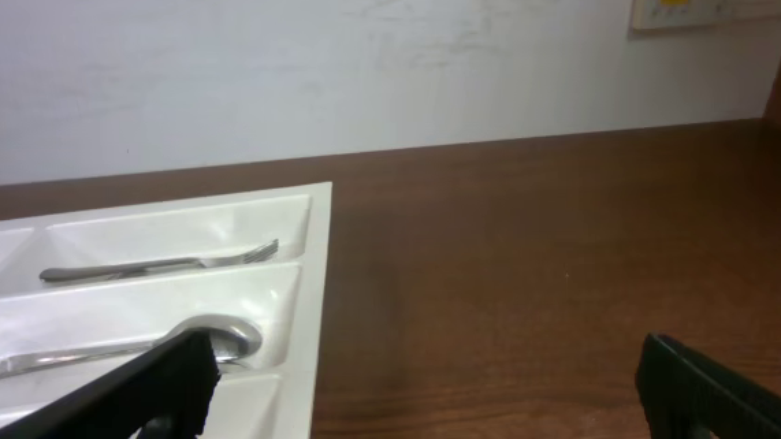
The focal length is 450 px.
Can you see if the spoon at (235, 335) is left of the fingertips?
Yes.

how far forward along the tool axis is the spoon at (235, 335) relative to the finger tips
17.7 centimetres.

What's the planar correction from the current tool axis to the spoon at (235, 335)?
Left by 13.7 centimetres, then down by 15.9 centimetres.

